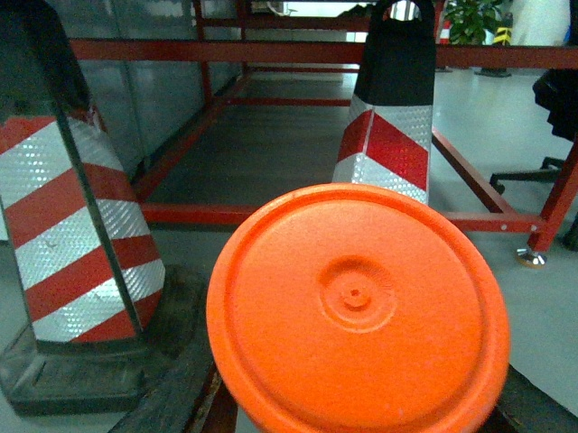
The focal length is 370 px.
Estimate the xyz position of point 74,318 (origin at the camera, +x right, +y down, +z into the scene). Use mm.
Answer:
(-393, 167, 646)

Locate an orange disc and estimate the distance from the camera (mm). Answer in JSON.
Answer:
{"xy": [357, 306], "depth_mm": 64}

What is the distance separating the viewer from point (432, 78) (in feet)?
1.818

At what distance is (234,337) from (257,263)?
0.013m

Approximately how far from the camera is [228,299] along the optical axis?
0.064m

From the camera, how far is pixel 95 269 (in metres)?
0.611

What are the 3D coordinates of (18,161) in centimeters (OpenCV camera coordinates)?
(-39.9, -9.1, 52.4)

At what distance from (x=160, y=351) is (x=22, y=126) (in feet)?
1.466

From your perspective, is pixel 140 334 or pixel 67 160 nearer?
pixel 67 160

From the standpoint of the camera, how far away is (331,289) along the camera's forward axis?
0.210ft

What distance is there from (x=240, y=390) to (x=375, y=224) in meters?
0.037

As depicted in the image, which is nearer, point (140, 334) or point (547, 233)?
point (140, 334)

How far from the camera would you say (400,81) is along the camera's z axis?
0.543 meters

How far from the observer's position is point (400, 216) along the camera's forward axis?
0.219 ft

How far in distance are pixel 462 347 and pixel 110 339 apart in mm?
739

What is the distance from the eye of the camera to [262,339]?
0.062 metres

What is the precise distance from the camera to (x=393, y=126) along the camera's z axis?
56.8 cm
